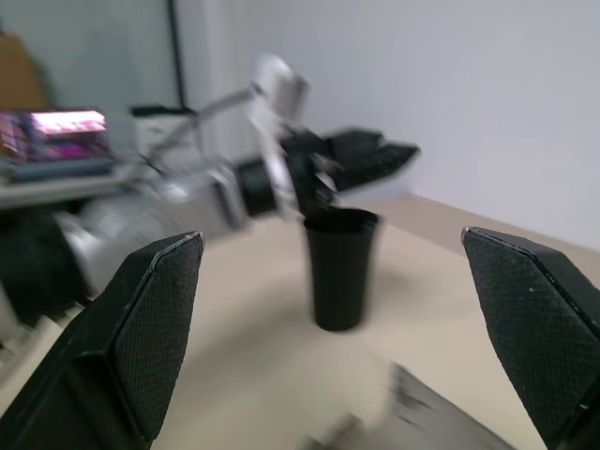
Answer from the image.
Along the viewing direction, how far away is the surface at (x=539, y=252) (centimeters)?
Approx. 7.4 cm
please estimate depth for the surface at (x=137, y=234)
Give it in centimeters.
Approx. 23.9 cm
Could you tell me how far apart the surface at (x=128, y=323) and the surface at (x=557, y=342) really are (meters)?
Approx. 0.075 m
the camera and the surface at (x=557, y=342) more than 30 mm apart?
Yes
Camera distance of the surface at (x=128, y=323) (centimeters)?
Approx. 6.1 cm
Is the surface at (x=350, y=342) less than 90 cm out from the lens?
Yes
